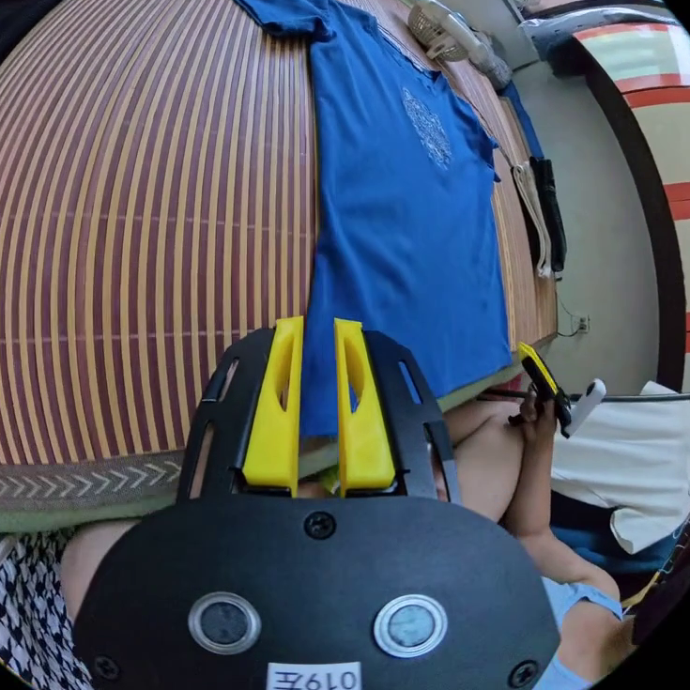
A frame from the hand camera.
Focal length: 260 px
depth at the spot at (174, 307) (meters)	0.178
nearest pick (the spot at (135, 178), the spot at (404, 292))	spot at (135, 178)
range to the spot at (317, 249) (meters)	0.261
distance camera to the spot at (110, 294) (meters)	0.144
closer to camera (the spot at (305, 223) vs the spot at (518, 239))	spot at (305, 223)
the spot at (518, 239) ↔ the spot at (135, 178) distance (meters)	1.095
